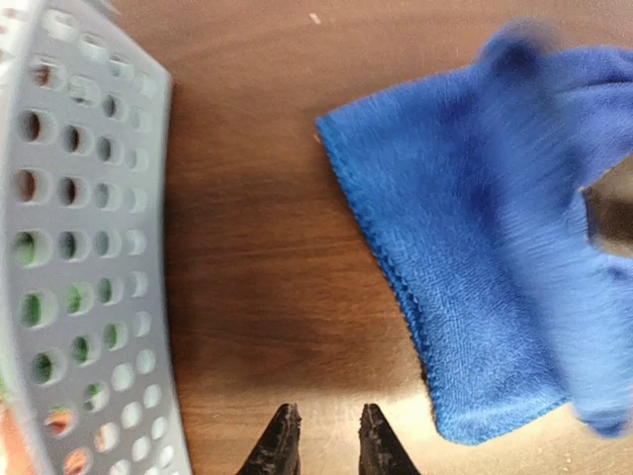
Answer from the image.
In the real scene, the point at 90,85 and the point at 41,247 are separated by 0.050 meters, point to point.
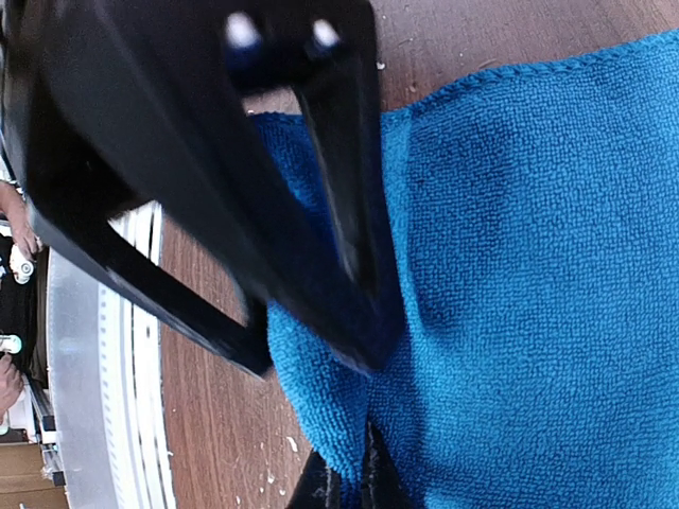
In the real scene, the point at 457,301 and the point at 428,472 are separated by 0.046 meters, point to point.
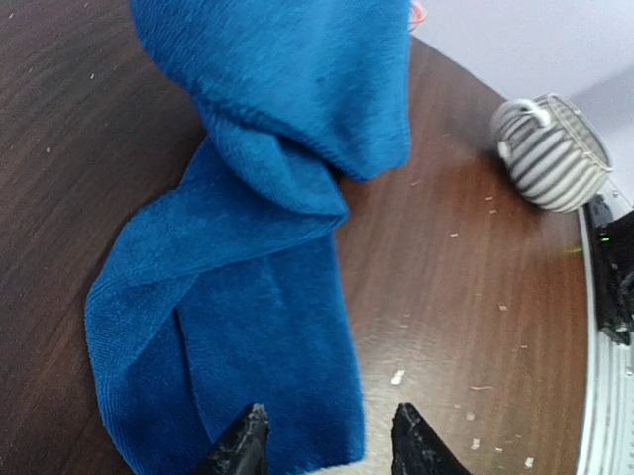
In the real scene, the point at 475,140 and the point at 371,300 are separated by 0.198 meters, point to point.
